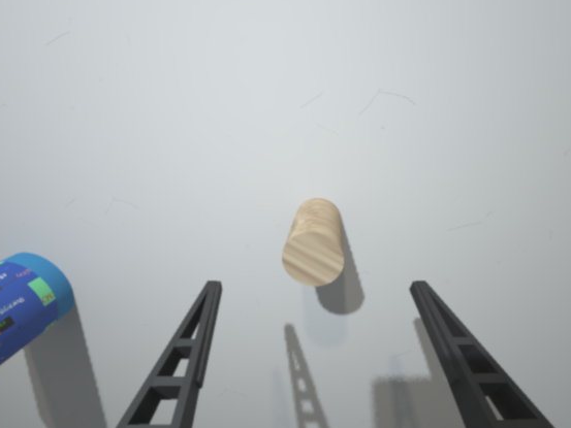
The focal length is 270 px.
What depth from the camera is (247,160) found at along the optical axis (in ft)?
0.572

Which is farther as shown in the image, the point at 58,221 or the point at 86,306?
the point at 86,306

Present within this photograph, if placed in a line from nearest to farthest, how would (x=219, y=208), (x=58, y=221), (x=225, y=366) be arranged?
1. (x=219, y=208)
2. (x=58, y=221)
3. (x=225, y=366)

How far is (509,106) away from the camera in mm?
140

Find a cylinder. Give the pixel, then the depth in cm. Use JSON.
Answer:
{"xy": [315, 243], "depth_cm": 13.1}

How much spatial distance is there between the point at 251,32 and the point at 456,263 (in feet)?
0.617

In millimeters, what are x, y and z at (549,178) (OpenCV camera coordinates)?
(147, -20, 149)

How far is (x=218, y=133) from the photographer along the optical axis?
17.1 cm

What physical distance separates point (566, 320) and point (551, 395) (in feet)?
0.224

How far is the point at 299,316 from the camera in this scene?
0.214 meters

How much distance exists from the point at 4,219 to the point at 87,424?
9.85 inches

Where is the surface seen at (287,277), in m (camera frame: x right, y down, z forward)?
(0.001, 0.047, 0.203)

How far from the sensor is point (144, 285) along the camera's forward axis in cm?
22.9

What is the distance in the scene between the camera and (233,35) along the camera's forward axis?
149mm

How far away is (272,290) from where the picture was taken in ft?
0.686

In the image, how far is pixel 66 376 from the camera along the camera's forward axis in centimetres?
29.3

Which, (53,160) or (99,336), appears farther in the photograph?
(99,336)

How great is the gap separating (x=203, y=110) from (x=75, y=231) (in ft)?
0.490
